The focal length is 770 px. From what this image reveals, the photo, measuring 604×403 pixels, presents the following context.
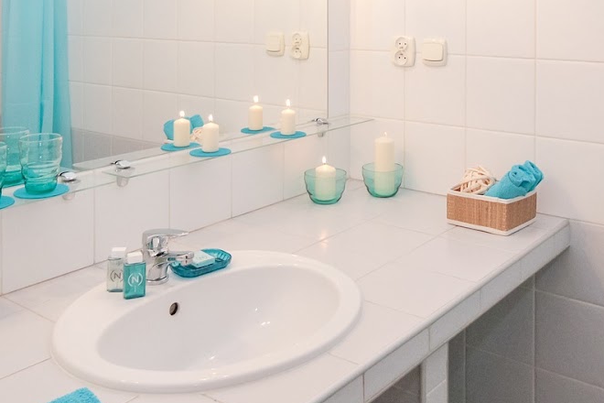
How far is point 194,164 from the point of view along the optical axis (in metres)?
1.82

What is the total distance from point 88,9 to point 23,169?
369 millimetres

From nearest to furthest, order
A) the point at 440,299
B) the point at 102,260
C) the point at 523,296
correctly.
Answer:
the point at 440,299
the point at 102,260
the point at 523,296

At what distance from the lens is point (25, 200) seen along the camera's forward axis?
1470 mm

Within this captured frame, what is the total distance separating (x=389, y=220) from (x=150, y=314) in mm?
705

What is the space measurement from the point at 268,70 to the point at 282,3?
0.60ft

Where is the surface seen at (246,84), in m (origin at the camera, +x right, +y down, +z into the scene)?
(-0.14, -0.30, 2.01)

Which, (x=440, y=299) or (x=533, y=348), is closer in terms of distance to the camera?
(x=440, y=299)

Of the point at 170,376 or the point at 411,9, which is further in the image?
the point at 411,9

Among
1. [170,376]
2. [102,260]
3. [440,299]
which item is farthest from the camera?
[102,260]

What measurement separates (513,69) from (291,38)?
0.60 meters

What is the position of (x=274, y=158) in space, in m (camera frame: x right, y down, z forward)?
(-0.07, -0.11, 2.05)

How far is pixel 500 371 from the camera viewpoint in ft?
6.59

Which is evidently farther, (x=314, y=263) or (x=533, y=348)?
(x=533, y=348)

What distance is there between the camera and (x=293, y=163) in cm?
210

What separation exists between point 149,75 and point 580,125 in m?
0.99

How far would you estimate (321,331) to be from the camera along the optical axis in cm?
125

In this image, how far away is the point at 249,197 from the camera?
1.99m

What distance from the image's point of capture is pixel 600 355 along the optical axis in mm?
1823

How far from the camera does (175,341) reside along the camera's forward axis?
4.71 feet

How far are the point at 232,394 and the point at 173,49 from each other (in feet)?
3.23

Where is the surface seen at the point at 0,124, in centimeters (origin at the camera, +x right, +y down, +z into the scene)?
(-55, -14, 144)

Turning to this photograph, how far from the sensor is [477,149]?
1.97m
